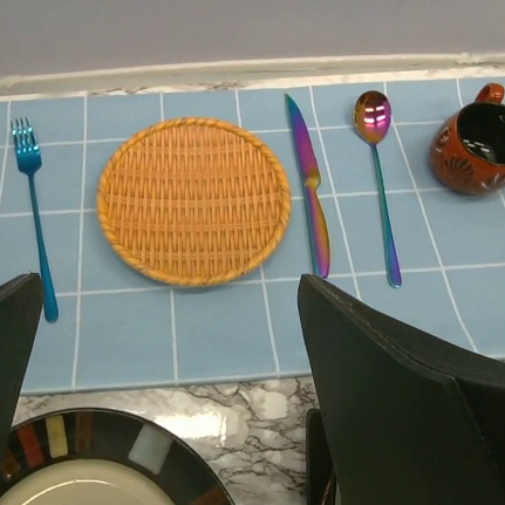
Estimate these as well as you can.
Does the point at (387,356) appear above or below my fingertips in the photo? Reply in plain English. The point at (387,356) appears below the fingertips in the photo.
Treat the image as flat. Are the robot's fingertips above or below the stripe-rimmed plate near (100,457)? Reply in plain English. In the image, the robot's fingertips are above the stripe-rimmed plate near (100,457).
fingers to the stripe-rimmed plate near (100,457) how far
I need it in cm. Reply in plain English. 22 cm in a straight line.
